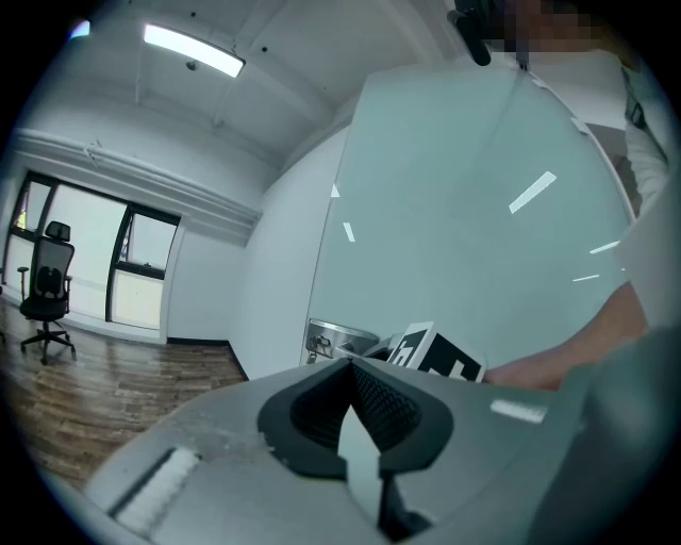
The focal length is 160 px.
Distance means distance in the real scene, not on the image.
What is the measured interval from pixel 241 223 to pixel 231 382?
2060mm

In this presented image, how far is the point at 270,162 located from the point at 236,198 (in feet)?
2.937

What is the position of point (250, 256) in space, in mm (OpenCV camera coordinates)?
(-1167, -231, 1861)

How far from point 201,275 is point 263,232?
3.650 feet

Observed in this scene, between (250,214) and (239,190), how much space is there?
482 mm

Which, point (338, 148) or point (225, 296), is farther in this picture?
point (225, 296)

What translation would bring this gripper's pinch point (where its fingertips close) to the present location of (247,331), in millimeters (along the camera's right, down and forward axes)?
(-981, 532, 1337)

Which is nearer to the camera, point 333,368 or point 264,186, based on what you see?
point 333,368

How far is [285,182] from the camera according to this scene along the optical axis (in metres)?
1.610

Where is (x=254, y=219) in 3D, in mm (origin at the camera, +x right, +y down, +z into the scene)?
(-1258, -779, 2064)

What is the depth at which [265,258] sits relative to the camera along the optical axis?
144.3cm

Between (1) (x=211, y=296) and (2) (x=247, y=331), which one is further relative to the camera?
(1) (x=211, y=296)

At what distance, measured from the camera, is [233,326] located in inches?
73.55

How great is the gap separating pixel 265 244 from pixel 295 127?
71.42 inches

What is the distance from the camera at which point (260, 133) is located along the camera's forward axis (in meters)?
1.827

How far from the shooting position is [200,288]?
1739 millimetres

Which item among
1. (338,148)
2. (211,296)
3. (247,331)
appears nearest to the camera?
(338,148)

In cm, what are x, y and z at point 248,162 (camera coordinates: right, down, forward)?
(-148.3, -176.1, 200.8)

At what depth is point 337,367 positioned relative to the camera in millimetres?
93

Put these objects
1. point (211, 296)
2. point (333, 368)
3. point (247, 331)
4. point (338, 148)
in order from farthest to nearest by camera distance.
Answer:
1. point (211, 296)
2. point (247, 331)
3. point (338, 148)
4. point (333, 368)

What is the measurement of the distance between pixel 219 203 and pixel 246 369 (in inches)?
80.14

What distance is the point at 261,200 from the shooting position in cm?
221.1

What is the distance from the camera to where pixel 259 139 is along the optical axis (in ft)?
6.358

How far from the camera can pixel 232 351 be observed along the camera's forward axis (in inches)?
70.03

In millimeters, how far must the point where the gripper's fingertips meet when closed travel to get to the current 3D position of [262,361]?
1375

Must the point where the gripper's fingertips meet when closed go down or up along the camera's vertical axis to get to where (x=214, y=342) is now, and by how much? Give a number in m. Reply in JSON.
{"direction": "down", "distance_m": 0.912}
